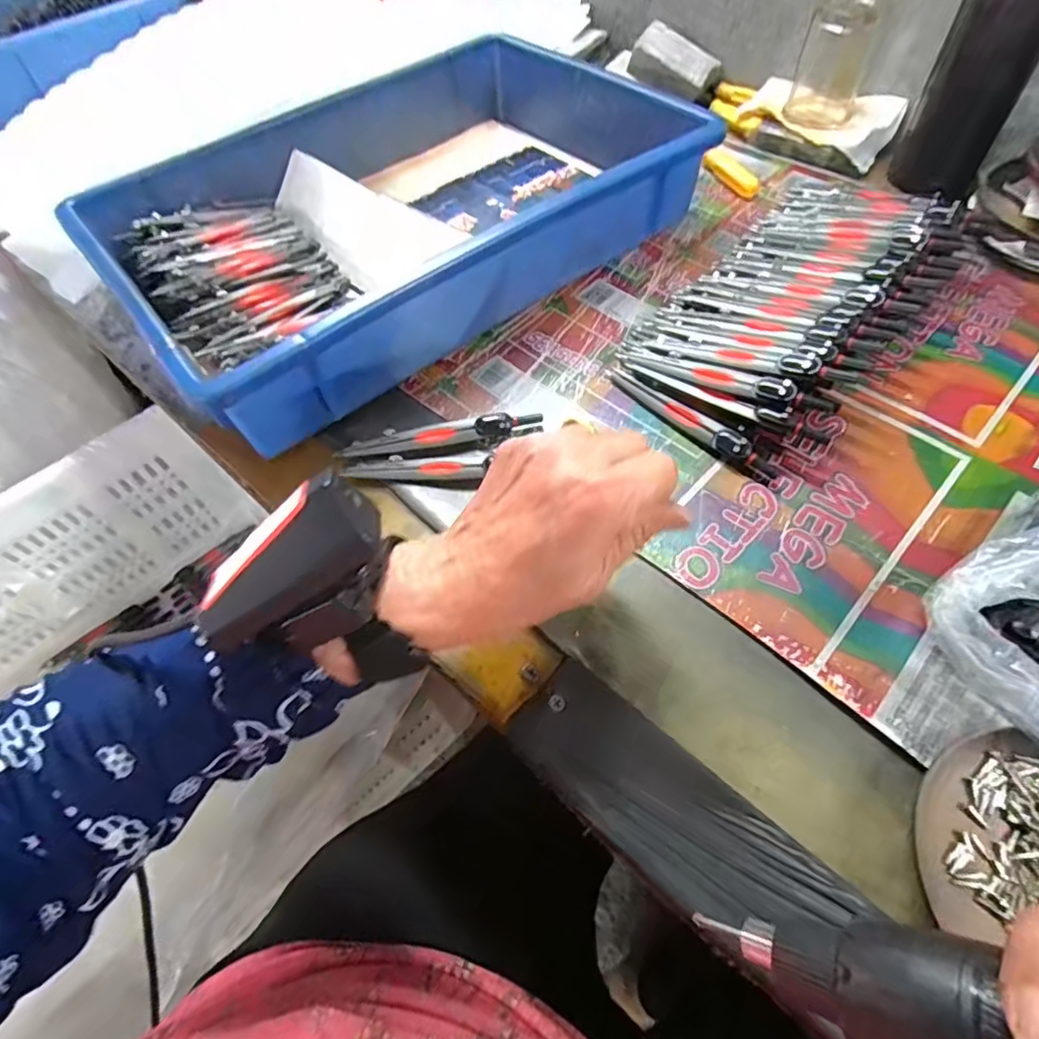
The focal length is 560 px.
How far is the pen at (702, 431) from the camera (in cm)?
35.6
